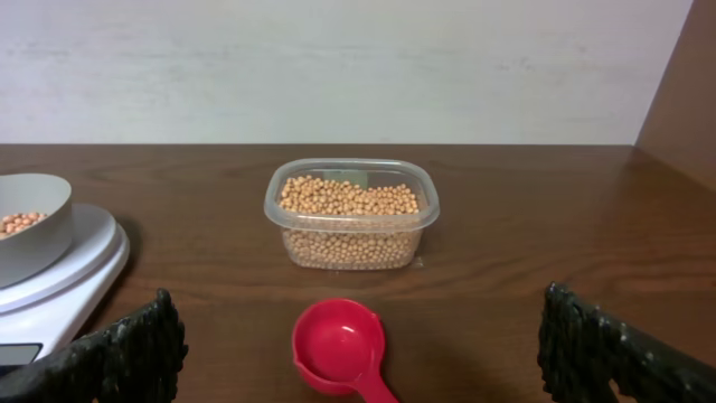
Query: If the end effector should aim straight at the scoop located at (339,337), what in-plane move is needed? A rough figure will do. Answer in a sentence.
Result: The lateral and vertical move bringing the gripper in line with the scoop located at (339,337) is 1 centimeter to the left and 13 centimeters down.
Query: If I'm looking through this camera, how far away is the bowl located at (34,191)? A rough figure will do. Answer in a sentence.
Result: The bowl located at (34,191) has a depth from the camera of 33 centimeters.
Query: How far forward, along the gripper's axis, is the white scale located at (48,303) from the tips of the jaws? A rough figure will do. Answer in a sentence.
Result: The white scale located at (48,303) lies ahead of the gripper tips, along the gripper axis, by 15 centimeters.
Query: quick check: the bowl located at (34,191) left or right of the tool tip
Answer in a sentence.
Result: In the photo, the bowl located at (34,191) is found to the left of the gripper.
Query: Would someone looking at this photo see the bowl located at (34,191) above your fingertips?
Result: Yes.
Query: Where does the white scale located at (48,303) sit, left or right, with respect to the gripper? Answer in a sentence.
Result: From the hand's current position, the white scale located at (48,303) is to the left.
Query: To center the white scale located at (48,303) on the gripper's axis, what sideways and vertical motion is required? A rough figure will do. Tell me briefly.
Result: It's 24 centimeters left and 12 centimeters down.
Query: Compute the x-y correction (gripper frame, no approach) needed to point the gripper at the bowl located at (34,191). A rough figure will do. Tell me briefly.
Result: The gripper should go 30 centimeters left and 6 centimeters down.
